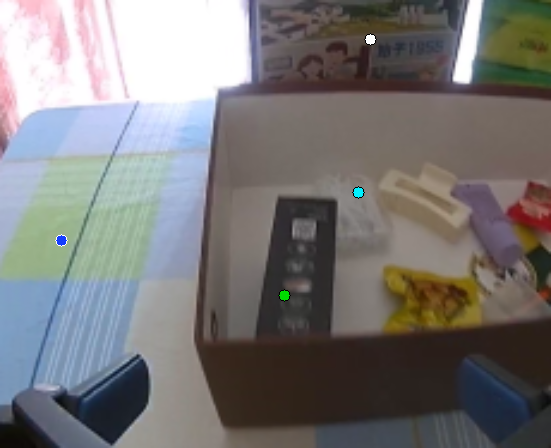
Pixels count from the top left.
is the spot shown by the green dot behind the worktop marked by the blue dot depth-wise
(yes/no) No.
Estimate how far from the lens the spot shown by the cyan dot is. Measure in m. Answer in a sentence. Its depth is about 0.446 metres.
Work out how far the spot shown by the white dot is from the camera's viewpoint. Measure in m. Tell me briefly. Estimated at 0.449 metres.
